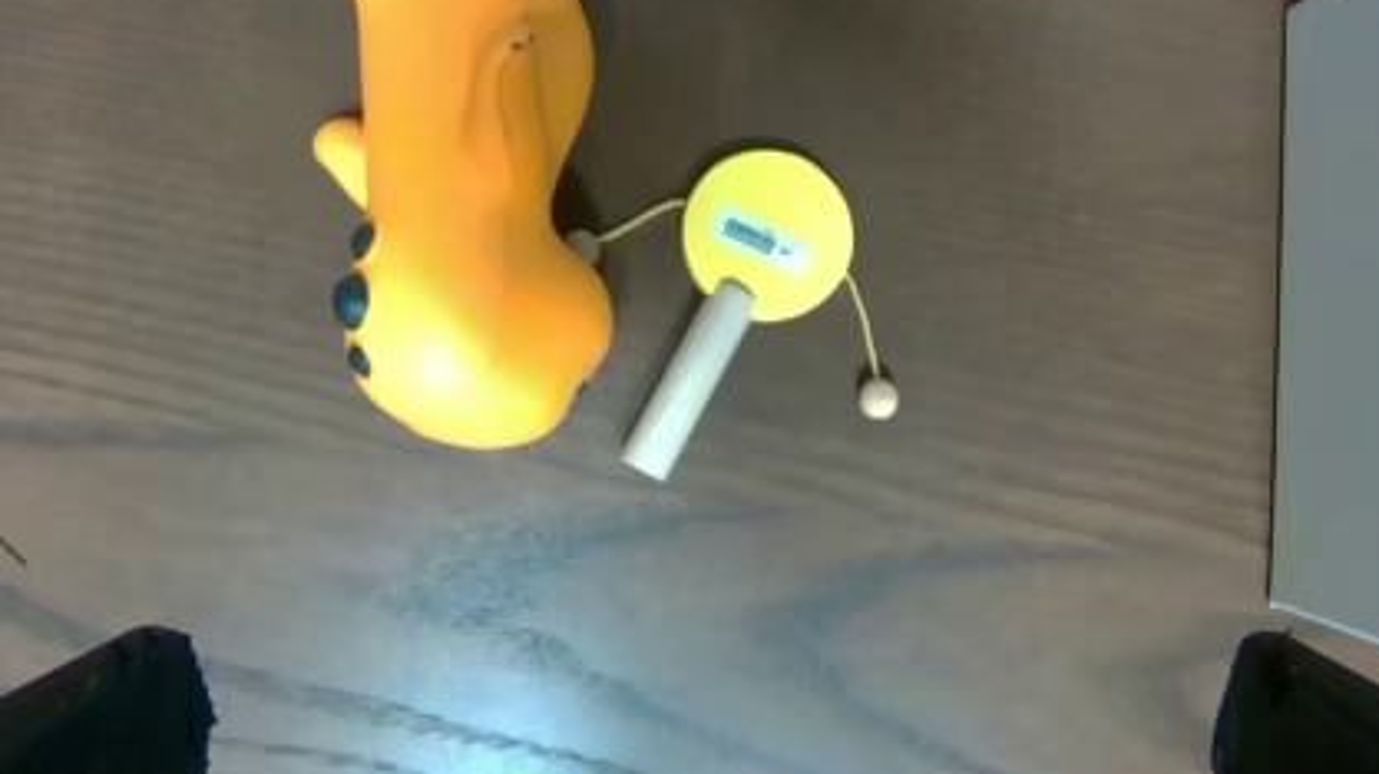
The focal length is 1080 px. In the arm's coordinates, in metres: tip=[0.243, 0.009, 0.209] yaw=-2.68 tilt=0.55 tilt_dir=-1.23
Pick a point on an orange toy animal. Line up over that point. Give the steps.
Orange toy animal: pixel (471, 302)
Spot straight below the gripper: (633, 492)
Gap right in the image ≈ -0.040 m
Gap up in the image ≈ 0.049 m
Image right, in the arm's axes = (cos(yaw), sin(yaw)) = (cos(-2.68), sin(-2.68)) = (-0.895, -0.445)
Image up, in the arm's axes = (-sin(yaw), cos(yaw)) = (0.445, -0.895)
Move = gap right × image right + gap up × image up = -0.040 × (-0.895, -0.445) + 0.049 × (0.445, -0.895) = (0.058, -0.026) m
Goal = tip + move = (0.243, 0.009) + (0.058, -0.026) = (0.301, -0.017) m
Length of the move = √(0.058² + (-0.026)²) = 0.064 m
Already lined up (within 0.02 m)? 0.064 ≥ 0.02, so no
